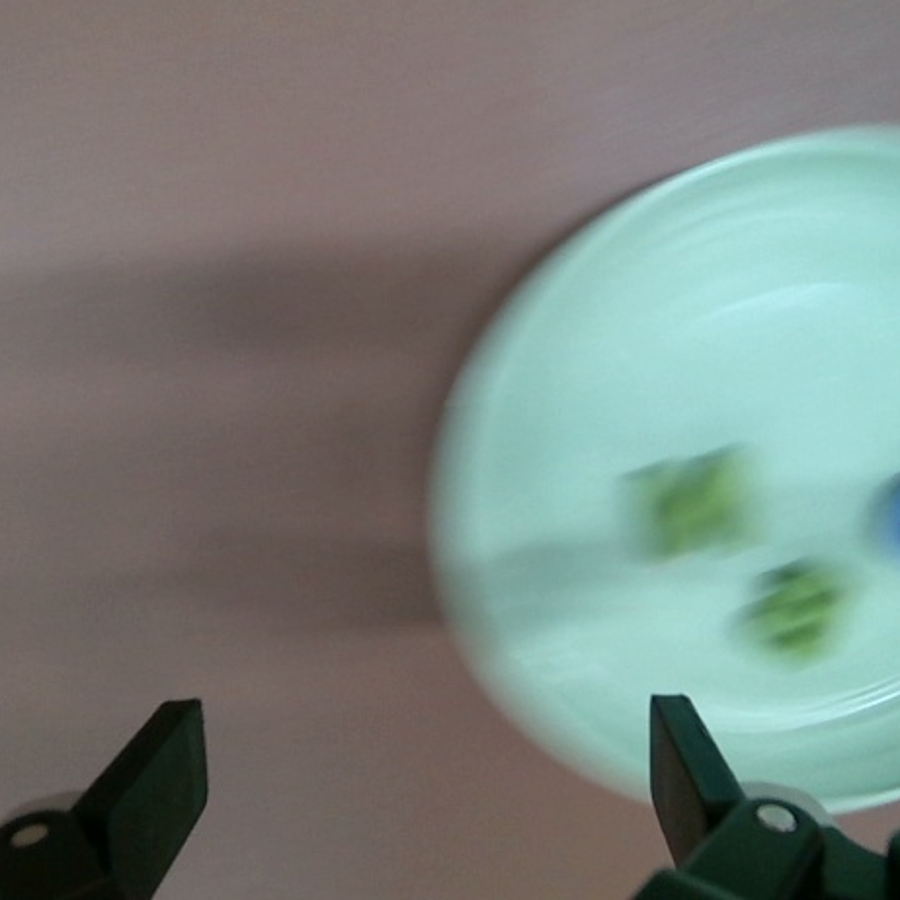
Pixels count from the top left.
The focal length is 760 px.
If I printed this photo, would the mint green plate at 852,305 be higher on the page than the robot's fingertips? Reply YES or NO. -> YES
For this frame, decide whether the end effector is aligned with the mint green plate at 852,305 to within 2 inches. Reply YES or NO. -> NO
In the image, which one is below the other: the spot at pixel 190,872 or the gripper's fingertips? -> the spot at pixel 190,872
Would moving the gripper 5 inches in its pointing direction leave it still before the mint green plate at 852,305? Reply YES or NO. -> NO
